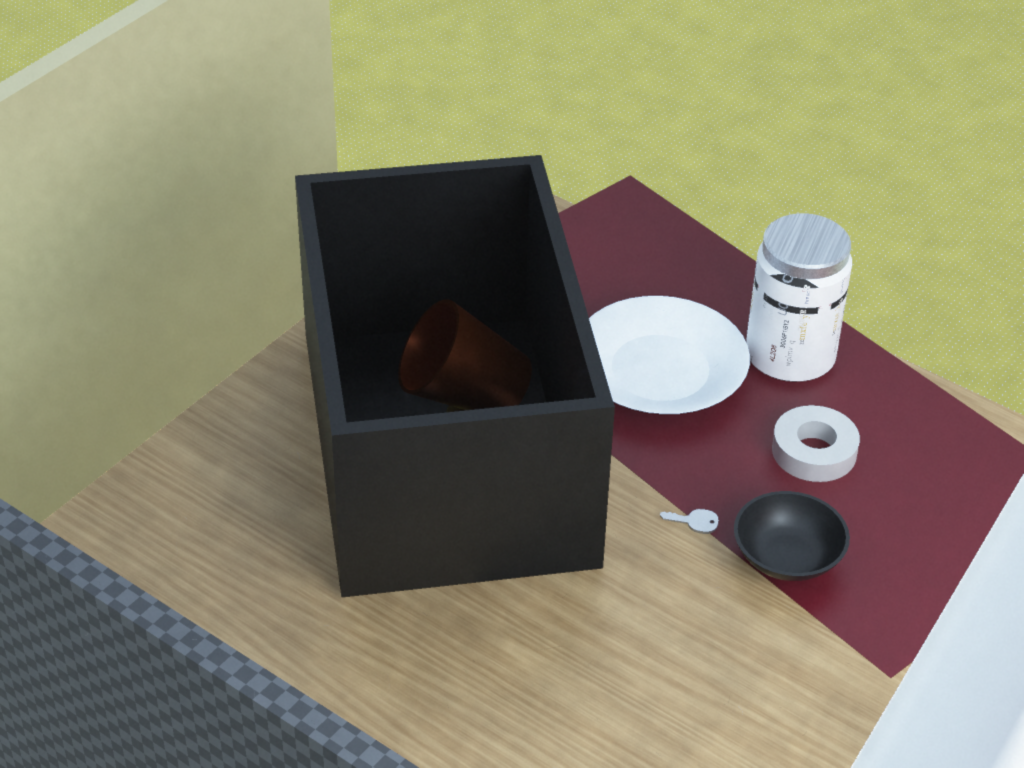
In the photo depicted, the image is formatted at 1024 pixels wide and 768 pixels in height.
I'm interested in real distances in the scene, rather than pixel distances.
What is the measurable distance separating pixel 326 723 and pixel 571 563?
488 mm

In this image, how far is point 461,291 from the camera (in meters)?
1.724

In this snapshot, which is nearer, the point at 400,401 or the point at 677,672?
the point at 677,672

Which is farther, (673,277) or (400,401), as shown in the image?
(673,277)

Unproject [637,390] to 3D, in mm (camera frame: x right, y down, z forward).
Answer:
(104, 5, 1694)

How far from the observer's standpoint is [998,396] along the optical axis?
2964mm

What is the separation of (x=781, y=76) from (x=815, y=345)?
195.5 centimetres

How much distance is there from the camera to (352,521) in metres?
1.473

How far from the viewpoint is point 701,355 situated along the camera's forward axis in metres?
1.727

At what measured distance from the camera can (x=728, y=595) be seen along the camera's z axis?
60.48 inches

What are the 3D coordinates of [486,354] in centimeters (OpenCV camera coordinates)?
(-2.0, -2.3, 157.9)

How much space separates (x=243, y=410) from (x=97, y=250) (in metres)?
0.262

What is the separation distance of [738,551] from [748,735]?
0.175 m

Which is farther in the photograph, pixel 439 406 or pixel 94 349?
pixel 94 349

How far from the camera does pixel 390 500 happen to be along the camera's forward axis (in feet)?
4.806

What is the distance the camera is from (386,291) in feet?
5.612

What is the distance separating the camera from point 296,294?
6.996 ft
